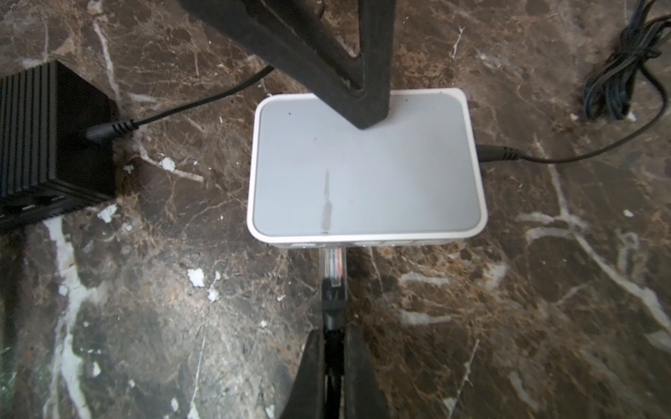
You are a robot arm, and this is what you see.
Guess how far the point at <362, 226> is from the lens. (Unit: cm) 10.0 cm
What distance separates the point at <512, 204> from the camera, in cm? 12.3 cm
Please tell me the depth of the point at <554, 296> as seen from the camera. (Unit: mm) 112 mm
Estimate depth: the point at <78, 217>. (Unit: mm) 128 mm
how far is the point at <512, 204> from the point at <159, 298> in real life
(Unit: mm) 186 mm
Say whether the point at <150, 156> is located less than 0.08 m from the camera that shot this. no
